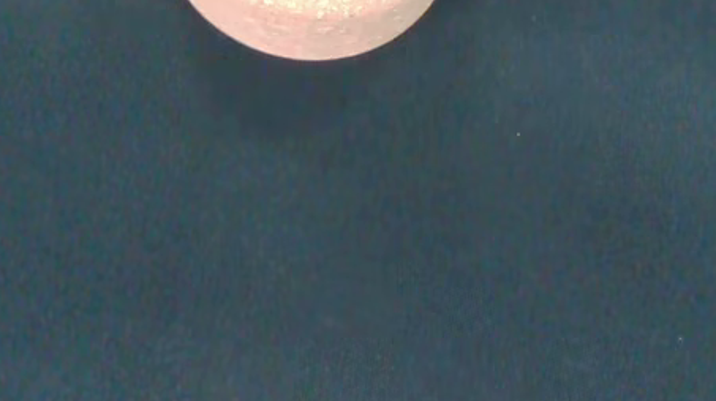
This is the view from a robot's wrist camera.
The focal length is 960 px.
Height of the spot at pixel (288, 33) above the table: 1.6cm
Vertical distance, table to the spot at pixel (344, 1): 2.7cm
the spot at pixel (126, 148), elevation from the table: 0.0cm
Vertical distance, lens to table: 23.7cm
